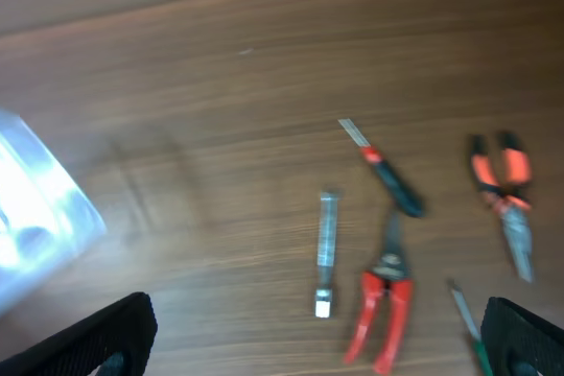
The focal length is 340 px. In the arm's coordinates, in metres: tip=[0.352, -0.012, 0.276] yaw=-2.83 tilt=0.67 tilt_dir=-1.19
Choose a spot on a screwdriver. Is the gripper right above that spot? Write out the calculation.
Screwdriver: pixel (407, 200)
Spot straight below the gripper: (333, 279)
Error right in the picture ≈ 0.084 m
Error up in the picture ≈ 0.087 m
Picture right, in the arm's axes = (cos(yaw), sin(yaw)) = (cos(-2.83), sin(-2.83)) = (-0.952, -0.307)
Picture up, in the arm's axes = (-sin(yaw), cos(yaw)) = (0.307, -0.952)
Move = error right * picture right + error up * picture up = 0.084 * (-0.952, -0.307) + 0.087 * (0.307, -0.952) = (-0.053, -0.109) m
Goal = tip + move = (0.352, -0.012) + (-0.053, -0.109) = (0.299, -0.121) m
Length of the move = sqrt((-0.053)^2 + (-0.109)^2) = 0.121 m
Lined up (within 0.02 m)? 0.121 >= 0.02, so no
